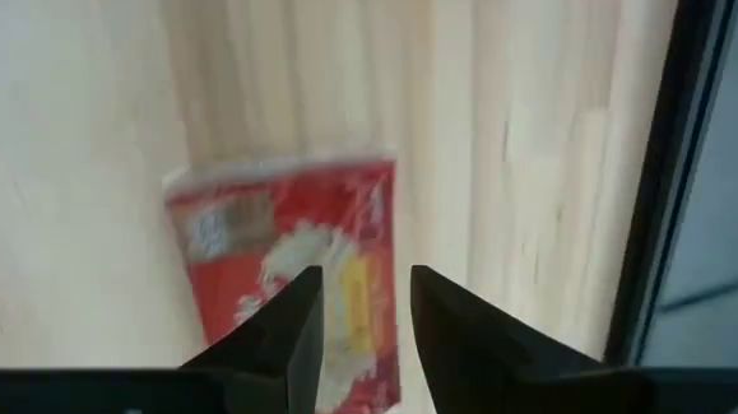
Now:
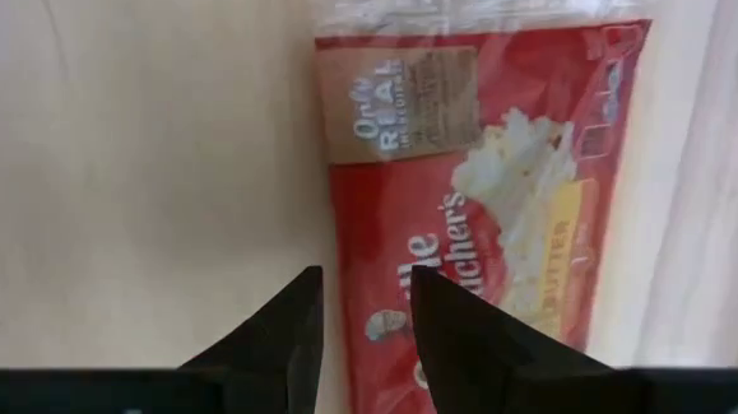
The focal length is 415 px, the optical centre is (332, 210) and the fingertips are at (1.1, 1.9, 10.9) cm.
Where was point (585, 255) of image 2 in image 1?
[382, 299]
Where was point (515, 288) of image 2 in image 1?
[329, 322]
